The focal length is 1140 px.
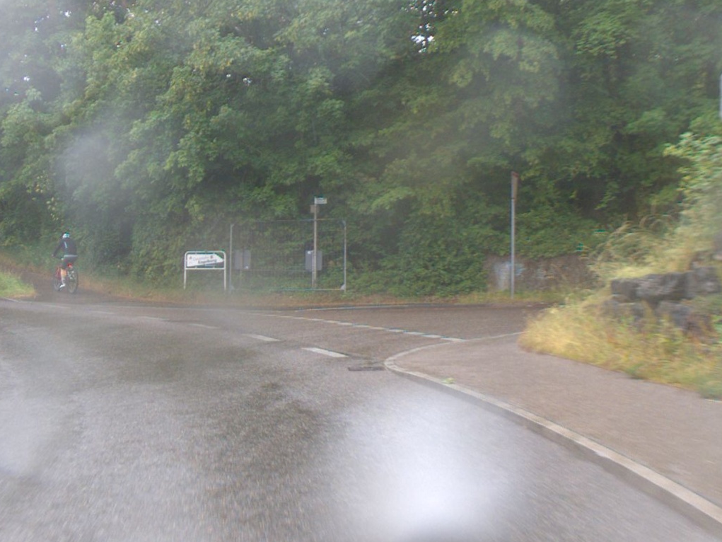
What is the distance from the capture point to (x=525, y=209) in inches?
1198

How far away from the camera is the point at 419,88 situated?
29262mm

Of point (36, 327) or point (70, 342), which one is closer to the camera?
point (70, 342)

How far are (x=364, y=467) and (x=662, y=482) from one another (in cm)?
212

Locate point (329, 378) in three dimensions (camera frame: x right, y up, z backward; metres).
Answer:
(-0.38, -1.25, -14.02)

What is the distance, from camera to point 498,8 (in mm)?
26929

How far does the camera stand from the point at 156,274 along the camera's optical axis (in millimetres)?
34021

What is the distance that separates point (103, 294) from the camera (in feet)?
111

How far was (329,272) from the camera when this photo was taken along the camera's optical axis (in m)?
30.8

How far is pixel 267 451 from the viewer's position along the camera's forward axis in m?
8.92

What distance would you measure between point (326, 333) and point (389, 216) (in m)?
9.91

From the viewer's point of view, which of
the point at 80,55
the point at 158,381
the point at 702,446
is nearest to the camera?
the point at 702,446

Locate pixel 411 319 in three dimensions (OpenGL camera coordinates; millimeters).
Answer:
(1041, -950, -23639)

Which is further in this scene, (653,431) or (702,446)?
(653,431)

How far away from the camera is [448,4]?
1220 inches

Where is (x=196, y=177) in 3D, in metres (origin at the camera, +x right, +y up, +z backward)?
(-4.41, 2.38, -30.54)

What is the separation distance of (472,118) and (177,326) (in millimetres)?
10136

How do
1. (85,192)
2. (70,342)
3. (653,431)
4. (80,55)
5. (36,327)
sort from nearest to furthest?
(653,431) < (70,342) < (36,327) < (85,192) < (80,55)

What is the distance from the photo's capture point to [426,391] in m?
12.6

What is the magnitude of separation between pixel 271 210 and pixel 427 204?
4.49m

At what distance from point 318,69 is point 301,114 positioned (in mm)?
2645

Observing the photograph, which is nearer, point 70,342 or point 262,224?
point 70,342

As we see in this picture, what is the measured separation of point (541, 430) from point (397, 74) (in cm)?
2387
